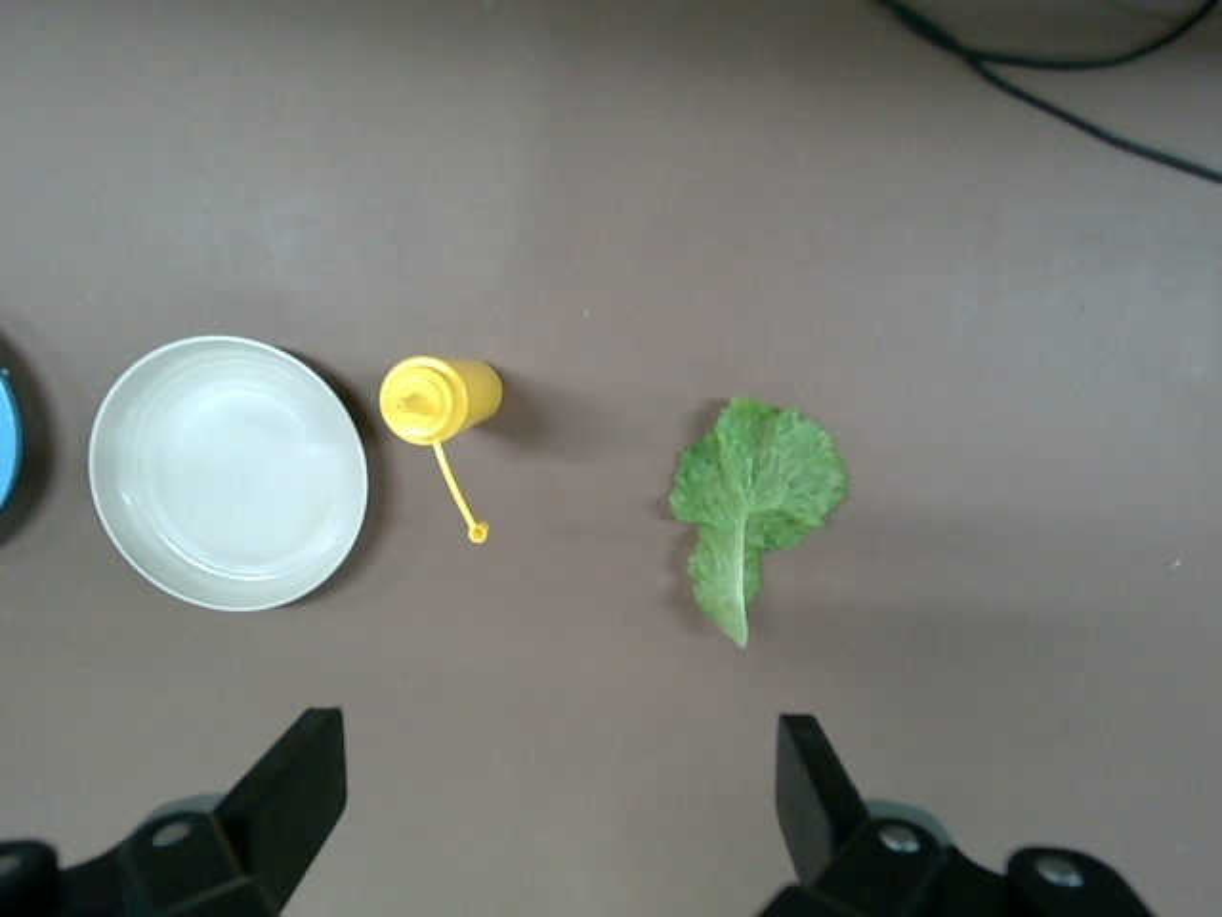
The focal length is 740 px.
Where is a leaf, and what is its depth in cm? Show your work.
Pixel: (760, 482)
Edge pixels: (692, 582), (802, 416)
Apparent size = √((802 - 692)² + (582 - 416)²) = 199 px
Real size ≈ 14.3 cm
Depth = focal length · real size / apparent size = 740 · 14.3 / 199 = 53.2 cm
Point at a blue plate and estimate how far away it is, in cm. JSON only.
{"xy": [10, 425], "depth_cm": 52.0}
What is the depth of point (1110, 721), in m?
0.57
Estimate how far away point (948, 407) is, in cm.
53.7
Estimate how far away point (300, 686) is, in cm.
57.0
